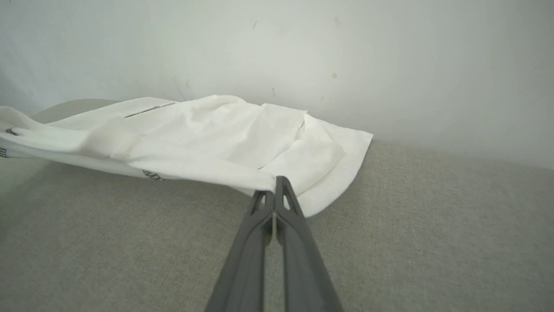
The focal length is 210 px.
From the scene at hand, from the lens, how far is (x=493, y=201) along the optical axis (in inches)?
9.92

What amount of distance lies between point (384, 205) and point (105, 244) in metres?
0.292

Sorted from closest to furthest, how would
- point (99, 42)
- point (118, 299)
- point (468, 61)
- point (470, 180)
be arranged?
1. point (118, 299)
2. point (470, 180)
3. point (468, 61)
4. point (99, 42)

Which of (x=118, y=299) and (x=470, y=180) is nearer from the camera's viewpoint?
(x=118, y=299)

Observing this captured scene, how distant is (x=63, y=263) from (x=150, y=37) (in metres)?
0.458

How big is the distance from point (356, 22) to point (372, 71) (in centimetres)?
9.0

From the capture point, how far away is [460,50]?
0.330 meters

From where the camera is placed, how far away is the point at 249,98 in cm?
49.5

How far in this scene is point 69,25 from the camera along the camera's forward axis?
19.24 inches

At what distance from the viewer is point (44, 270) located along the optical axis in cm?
17.8

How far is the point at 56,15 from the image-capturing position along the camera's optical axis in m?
0.479

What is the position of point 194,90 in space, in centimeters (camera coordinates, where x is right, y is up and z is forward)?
(-20.2, 15.9, 52.2)

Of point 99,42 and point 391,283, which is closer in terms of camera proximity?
point 391,283

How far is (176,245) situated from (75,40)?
64.4 centimetres

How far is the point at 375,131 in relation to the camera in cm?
46.8

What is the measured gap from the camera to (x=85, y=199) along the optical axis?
240mm

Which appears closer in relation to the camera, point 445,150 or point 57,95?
point 445,150

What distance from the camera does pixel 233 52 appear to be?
0.432 meters

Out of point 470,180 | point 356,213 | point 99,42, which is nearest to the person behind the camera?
point 356,213

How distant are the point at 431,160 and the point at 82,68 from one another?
85.4cm

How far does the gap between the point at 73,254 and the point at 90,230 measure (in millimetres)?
25

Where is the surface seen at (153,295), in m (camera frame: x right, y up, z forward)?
(-0.098, -0.112, 0.166)

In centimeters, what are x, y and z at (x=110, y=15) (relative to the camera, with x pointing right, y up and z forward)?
(-36.1, 30.6, 44.5)
